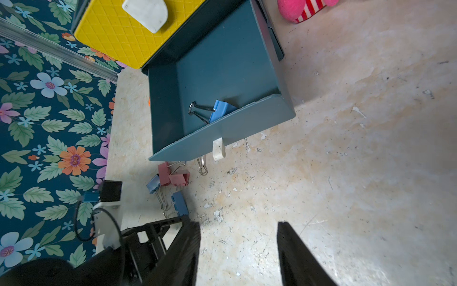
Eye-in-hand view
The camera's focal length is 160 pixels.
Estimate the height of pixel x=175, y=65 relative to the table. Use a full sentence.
Measured up from the table, pixel x=175, y=65 is at 10.0 centimetres.
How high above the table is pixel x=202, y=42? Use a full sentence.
Pixel x=202, y=42 is 9.7 centimetres above the table.
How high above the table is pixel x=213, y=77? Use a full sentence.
Relative to the table, the height of pixel x=213, y=77 is 9.2 centimetres.
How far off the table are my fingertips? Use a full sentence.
The tool tip's height over the table is 16.4 centimetres.
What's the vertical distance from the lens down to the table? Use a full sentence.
The lens's height over the table is 25.1 centimetres.
